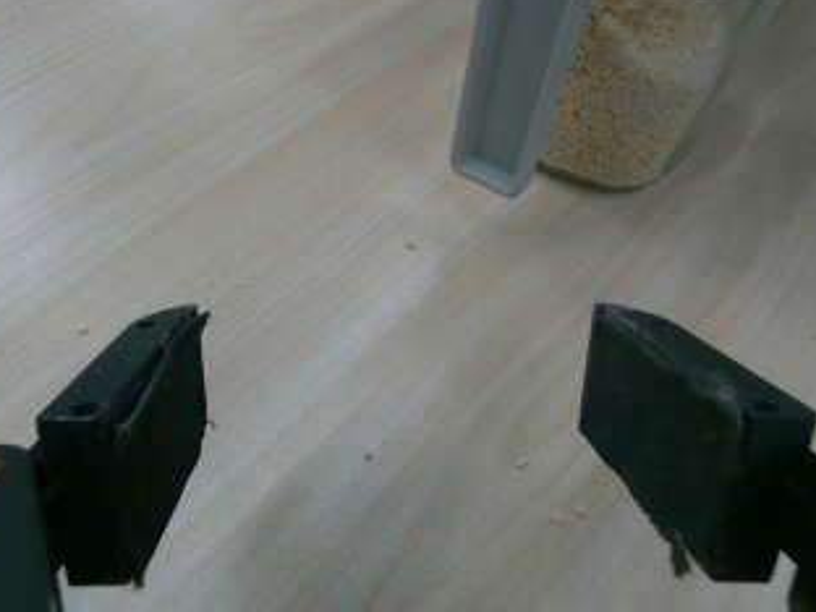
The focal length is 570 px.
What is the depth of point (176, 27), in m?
0.24
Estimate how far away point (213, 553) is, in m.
0.12
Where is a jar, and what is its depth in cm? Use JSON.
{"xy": [660, 27], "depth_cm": 13.6}
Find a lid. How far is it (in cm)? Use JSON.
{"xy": [529, 14], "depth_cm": 11.9}
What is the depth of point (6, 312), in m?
0.16
